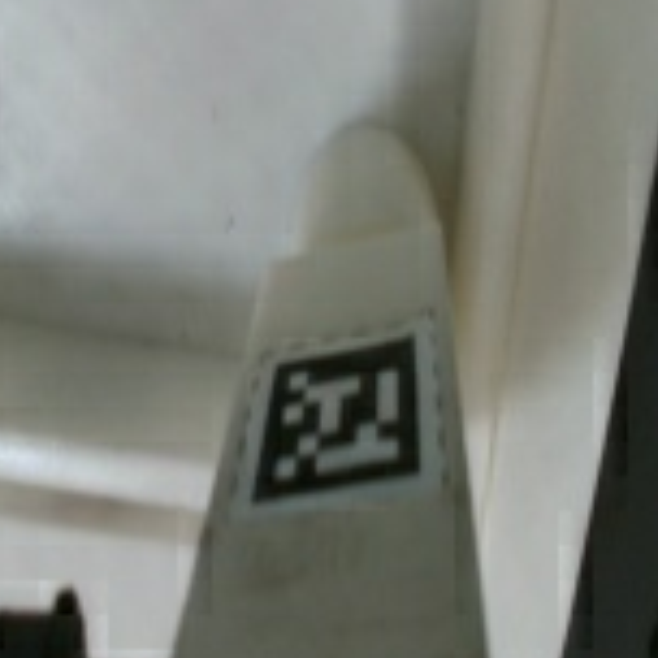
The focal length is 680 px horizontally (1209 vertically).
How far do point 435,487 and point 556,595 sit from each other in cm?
7.6

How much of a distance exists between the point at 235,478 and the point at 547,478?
73 mm

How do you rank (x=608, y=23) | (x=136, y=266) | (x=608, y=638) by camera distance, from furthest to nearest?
1. (x=608, y=638)
2. (x=136, y=266)
3. (x=608, y=23)

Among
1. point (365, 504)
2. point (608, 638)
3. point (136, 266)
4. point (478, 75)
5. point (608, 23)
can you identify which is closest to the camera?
point (365, 504)

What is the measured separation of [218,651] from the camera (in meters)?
0.069

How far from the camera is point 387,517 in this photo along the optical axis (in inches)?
2.96

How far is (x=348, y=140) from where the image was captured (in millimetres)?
139

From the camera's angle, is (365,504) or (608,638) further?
(608,638)

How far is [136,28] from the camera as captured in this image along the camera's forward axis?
5.48 inches

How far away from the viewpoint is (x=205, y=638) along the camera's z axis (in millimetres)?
70

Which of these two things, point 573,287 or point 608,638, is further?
point 608,638

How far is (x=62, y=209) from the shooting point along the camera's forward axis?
0.151 meters

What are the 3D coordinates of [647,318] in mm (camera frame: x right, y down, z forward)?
(72, -1, 156)

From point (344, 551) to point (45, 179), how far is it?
10.4cm

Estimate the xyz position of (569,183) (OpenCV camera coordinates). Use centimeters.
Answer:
(4.1, -1.4, 11.7)

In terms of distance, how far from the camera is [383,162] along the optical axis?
0.134 metres

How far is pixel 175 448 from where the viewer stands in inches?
5.51

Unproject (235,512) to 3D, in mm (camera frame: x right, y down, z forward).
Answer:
(-11, 12, 81)

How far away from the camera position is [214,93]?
0.142 m

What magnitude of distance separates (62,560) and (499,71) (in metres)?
0.103

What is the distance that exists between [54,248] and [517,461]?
0.339 feet

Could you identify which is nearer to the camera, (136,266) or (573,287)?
(573,287)

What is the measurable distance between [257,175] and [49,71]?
4.5 cm
